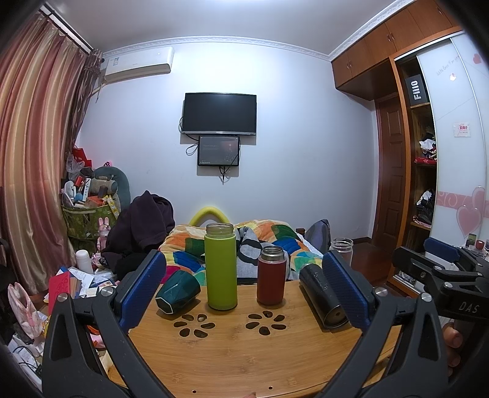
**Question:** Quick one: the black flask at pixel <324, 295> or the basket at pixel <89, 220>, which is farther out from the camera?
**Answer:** That's the basket.

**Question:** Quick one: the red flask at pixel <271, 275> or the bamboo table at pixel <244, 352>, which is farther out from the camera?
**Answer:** That's the red flask.

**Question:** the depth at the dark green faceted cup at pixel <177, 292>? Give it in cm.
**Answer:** Approximately 31.8cm.

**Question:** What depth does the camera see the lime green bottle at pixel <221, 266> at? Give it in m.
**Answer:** It's about 0.337m away.

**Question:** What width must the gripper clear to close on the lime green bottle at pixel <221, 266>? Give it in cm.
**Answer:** Something like 6.1cm.

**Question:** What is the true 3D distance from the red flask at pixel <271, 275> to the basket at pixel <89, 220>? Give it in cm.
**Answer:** 170.8cm or so.

